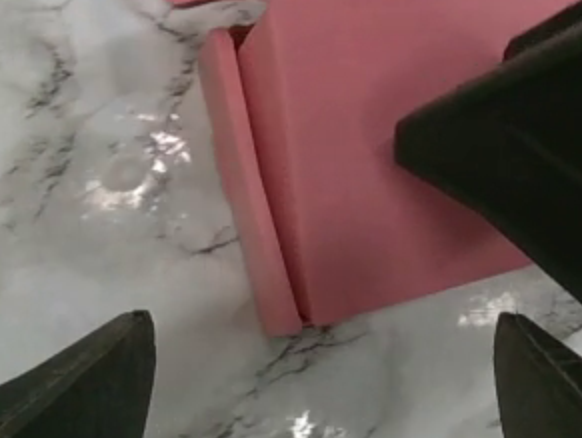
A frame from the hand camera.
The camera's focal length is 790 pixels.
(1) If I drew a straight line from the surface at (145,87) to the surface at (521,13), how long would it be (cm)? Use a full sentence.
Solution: The 3D distance between the surface at (145,87) and the surface at (521,13) comes to 10.7 cm.
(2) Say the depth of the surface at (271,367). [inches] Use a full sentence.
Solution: The range from the camera to the surface at (271,367) is 8.6 in.
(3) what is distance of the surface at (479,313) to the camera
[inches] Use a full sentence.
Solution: The estimated depth of the surface at (479,313) from the camera is 9.7 in.
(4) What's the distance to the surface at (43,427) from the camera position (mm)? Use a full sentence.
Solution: The surface at (43,427) lies at roughly 100 mm from the camera.
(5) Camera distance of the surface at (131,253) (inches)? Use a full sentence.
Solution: The camera sees the surface at (131,253) at a depth of 8.3 in.
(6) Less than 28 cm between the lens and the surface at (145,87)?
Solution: Yes
